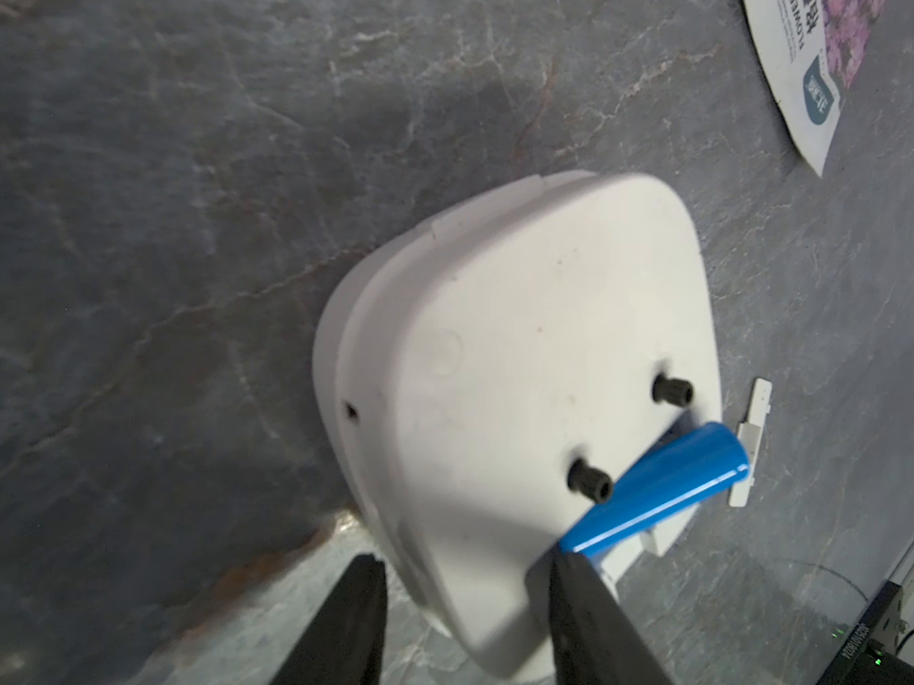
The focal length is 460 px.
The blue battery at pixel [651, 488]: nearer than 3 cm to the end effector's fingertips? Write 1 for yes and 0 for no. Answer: 0
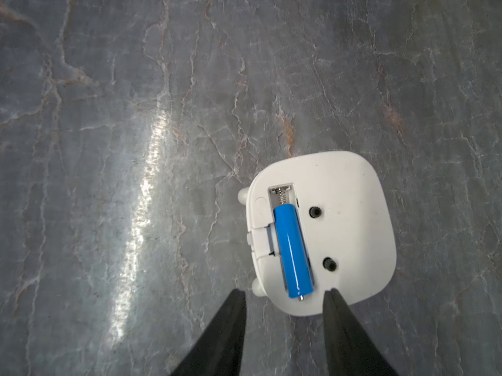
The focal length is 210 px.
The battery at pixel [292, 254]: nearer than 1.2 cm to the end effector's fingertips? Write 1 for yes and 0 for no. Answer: 0
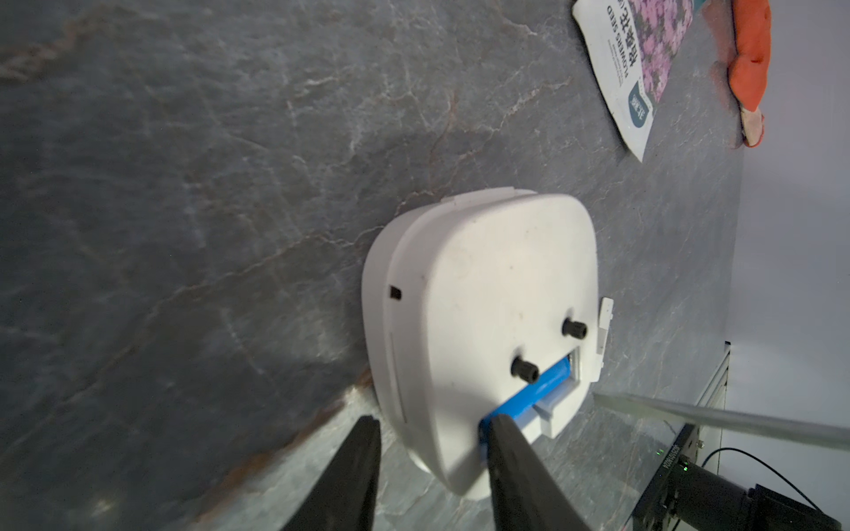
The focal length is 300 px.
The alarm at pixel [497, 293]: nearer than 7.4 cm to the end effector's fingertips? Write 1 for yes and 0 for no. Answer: 1
